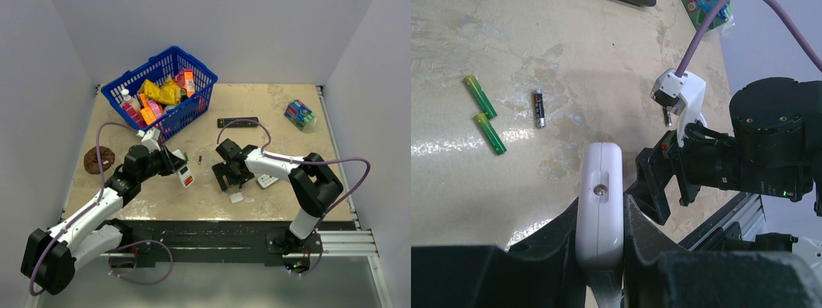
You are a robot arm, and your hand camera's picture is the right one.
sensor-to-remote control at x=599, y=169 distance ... 9.8cm
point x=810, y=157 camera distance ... 20.5cm
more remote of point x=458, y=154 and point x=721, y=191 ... point x=721, y=191
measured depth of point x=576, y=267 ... 9.0cm
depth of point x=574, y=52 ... 33.3cm
